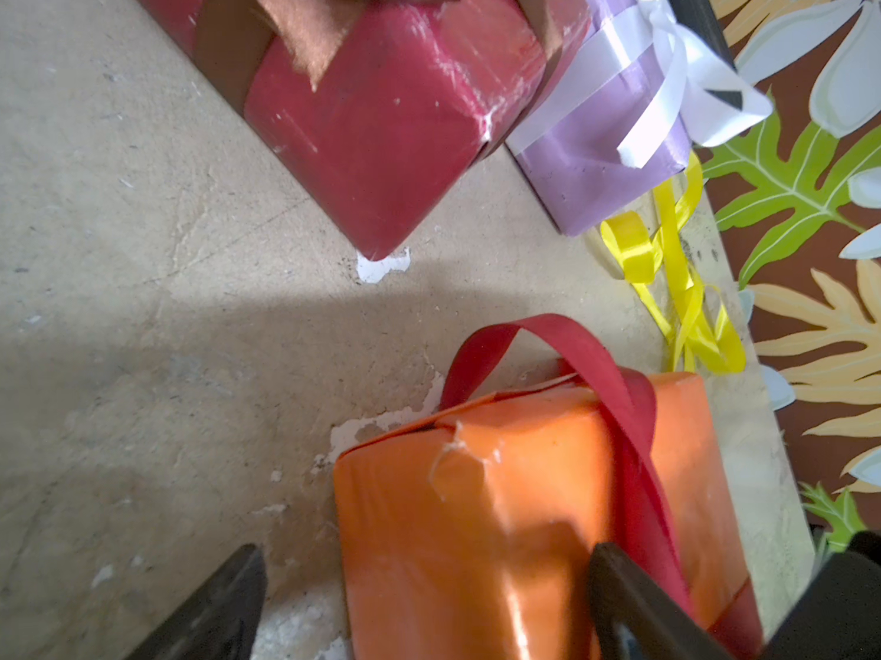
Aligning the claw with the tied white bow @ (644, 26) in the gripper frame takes 4.4 in right and 5.2 in up.
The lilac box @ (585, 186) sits 8.7 in from the gripper's fingertips.
